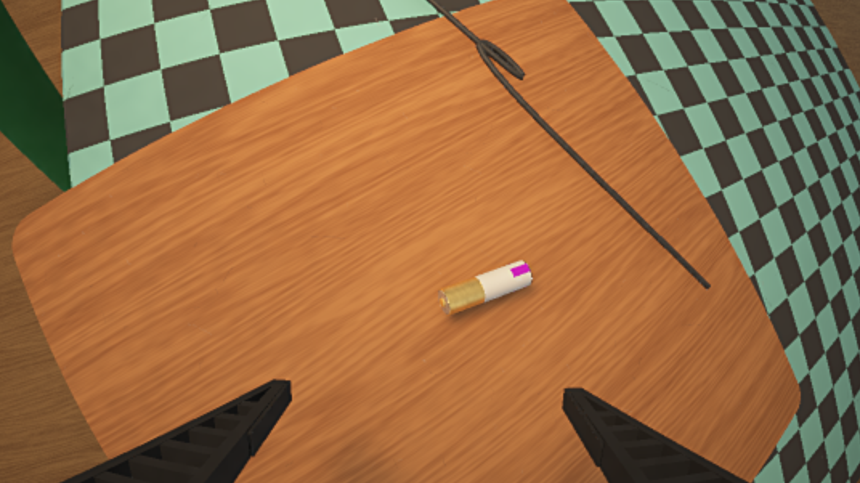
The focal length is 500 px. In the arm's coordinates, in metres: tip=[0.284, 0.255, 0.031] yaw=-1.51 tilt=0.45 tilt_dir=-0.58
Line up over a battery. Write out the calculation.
Battery: pixel (483, 288)
Going straight down, the gripper lands at: (374, 386)
Offset right in the image ≈ 0.051 m
Offset up in the image ≈ 0.051 m
Image right, in the arm's axes = (cos(yaw), sin(yaw)) = (cos(-1.51), sin(-1.51)) = (0.061, -0.998)
Image up, in the arm's axes = (-sin(yaw), cos(yaw)) = (0.998, 0.061)
Move = offset right × image right + offset up × image up = 0.051 × (0.061, -0.998) + 0.051 × (0.998, 0.061) = (0.054, -0.048) m
New position = tip + move = (0.284, 0.255) + (0.054, -0.048) = (0.338, 0.207) m
Length of the move = √(0.054² + (-0.048)²) = 0.072 m
Lined up to begin with (within 0.02 m)? 0.072 ≥ 0.02, so no
